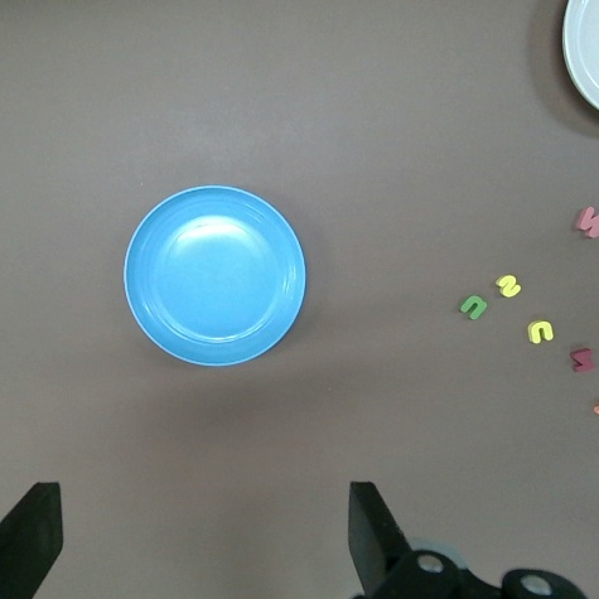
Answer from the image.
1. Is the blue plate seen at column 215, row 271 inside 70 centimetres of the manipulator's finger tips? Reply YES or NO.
YES
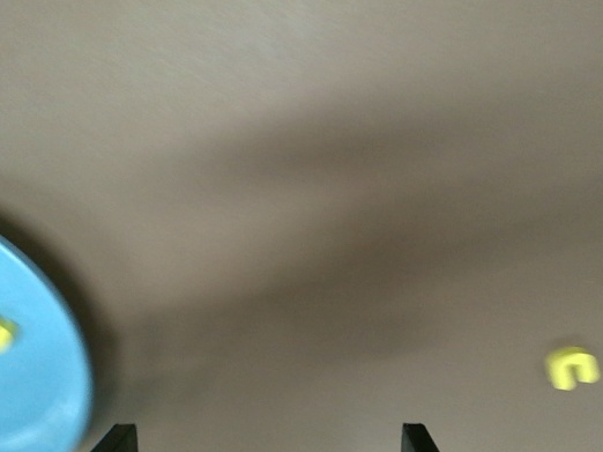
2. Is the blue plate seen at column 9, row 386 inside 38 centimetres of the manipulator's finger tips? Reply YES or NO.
YES
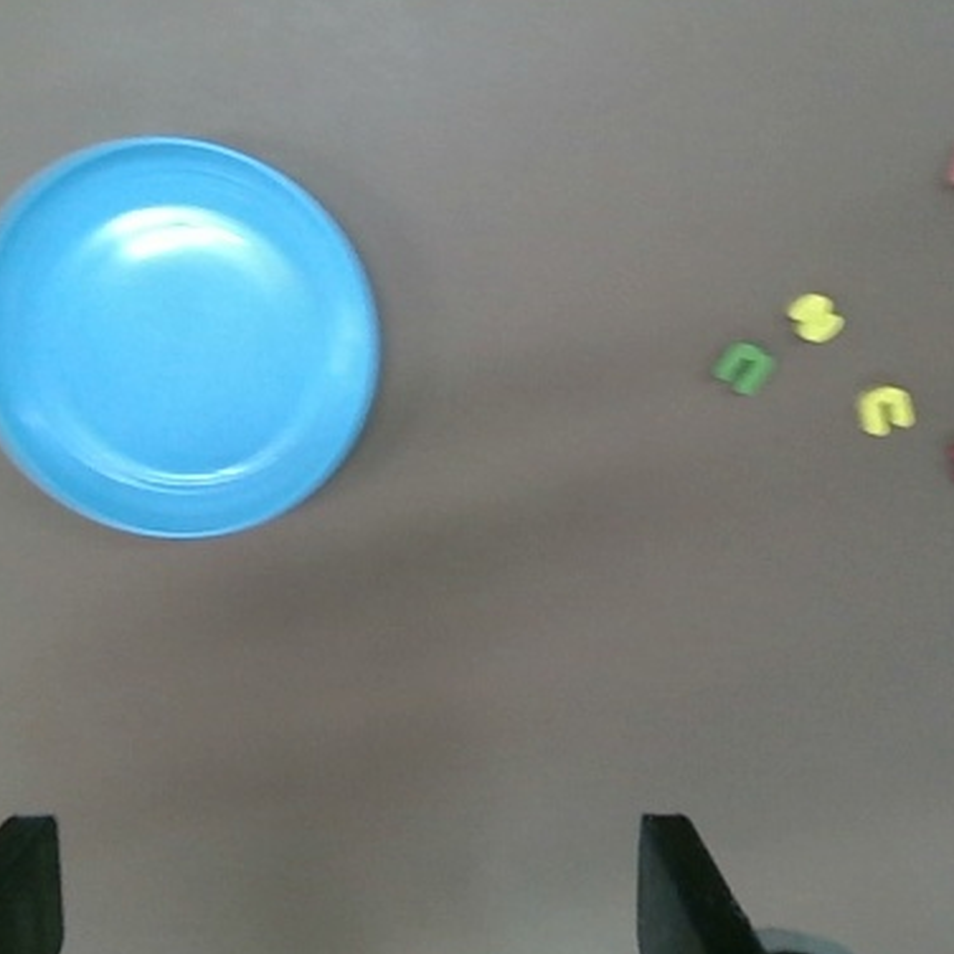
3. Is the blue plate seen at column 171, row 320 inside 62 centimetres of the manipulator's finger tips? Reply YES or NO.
YES
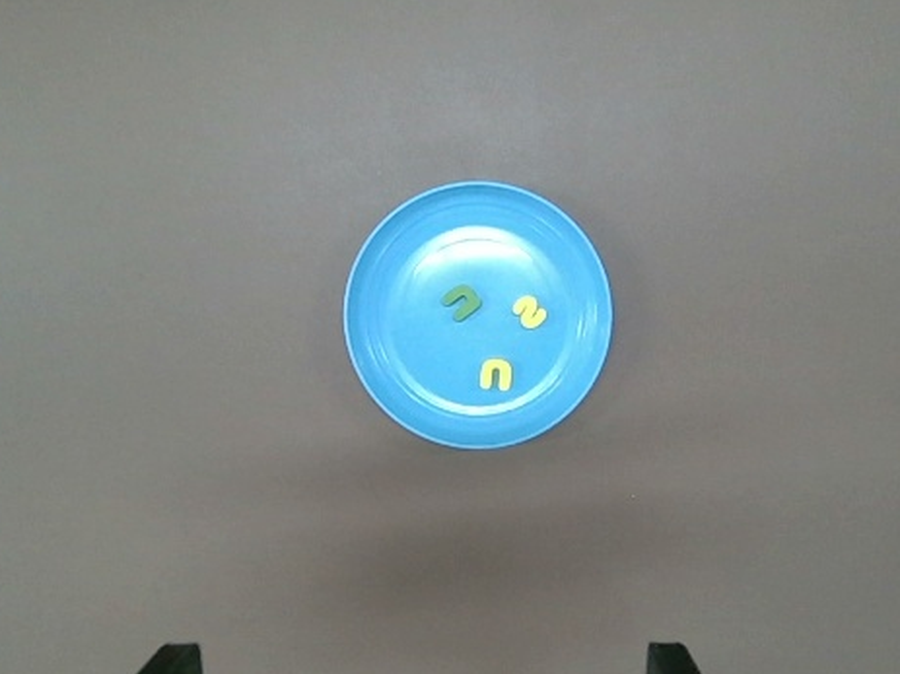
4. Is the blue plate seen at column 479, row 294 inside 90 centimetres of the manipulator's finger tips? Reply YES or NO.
YES
